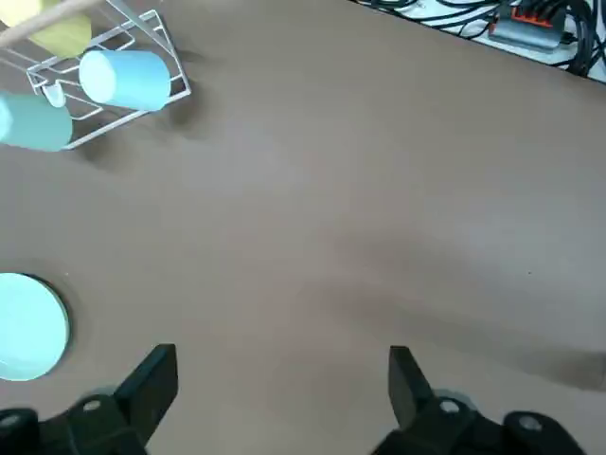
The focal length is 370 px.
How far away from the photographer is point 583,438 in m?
0.585

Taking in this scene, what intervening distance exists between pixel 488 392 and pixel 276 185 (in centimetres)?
47.7

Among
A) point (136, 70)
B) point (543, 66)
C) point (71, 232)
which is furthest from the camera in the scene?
point (71, 232)

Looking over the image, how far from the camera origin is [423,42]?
55.1cm

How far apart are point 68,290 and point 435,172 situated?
2.086 feet

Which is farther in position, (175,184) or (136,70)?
(175,184)

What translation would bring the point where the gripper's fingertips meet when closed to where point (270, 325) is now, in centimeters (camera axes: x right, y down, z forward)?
(-4.8, 10.1, 44.7)

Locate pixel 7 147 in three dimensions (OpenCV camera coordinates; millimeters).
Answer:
(-495, -142, 607)

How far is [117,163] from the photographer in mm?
597

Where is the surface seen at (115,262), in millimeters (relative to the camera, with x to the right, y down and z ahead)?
(-315, 49, 611)

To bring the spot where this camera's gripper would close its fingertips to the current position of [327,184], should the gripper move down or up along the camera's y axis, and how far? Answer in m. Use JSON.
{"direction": "up", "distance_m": 0.126}

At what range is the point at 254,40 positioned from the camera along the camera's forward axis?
22.31 inches

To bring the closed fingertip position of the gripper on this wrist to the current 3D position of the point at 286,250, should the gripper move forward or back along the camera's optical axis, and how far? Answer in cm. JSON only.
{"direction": "forward", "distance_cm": 43.5}

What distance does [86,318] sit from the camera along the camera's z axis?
0.623 m

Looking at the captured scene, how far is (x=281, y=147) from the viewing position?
1.894ft

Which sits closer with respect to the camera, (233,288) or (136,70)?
(136,70)

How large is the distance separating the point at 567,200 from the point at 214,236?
552mm

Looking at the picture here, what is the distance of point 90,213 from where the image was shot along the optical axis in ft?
1.992

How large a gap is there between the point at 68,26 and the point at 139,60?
113mm

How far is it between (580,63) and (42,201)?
0.871 m

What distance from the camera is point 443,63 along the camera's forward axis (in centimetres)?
55.1

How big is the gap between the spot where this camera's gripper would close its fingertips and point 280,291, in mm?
444

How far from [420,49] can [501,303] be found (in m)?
0.412

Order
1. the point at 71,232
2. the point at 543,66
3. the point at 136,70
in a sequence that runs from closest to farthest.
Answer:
the point at 136,70 → the point at 543,66 → the point at 71,232

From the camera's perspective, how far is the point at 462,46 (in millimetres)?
548

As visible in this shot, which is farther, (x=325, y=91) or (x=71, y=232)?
(x=71, y=232)

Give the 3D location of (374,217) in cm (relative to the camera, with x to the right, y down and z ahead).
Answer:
(10.9, -2.4, 57.7)
